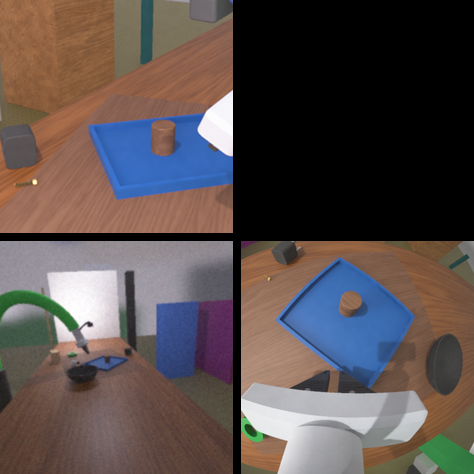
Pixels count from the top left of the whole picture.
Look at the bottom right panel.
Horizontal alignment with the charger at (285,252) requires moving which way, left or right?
left
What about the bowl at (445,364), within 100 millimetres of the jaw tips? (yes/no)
no
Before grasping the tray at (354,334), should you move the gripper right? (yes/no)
yes
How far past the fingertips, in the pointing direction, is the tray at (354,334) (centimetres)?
approx. 6.9 centimetres
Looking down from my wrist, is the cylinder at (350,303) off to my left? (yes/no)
no
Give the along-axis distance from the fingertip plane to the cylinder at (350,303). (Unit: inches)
approx. 1.9 inches
